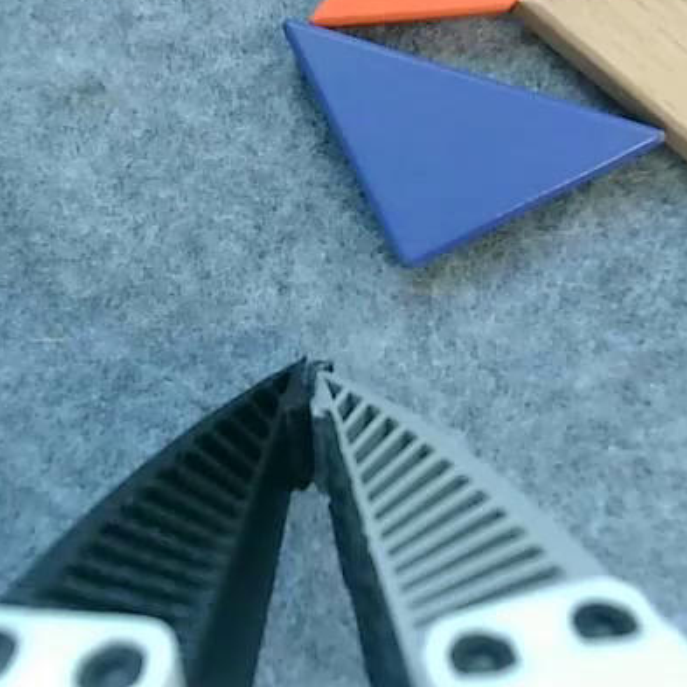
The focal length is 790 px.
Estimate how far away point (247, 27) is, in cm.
14.1
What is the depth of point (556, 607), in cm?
7.3
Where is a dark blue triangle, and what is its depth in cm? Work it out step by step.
Pixel: (453, 145)
Edge pixels: (419, 262), (476, 75)
Size in the image = √((476 − 419)² + (262 − 75)²) = 195 px
Actual size ≈ 3.1 cm
Distance = focal length × actual size / size in the image = 790 × 3.1 / 195 = 12.6 cm
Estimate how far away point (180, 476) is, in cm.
9.9
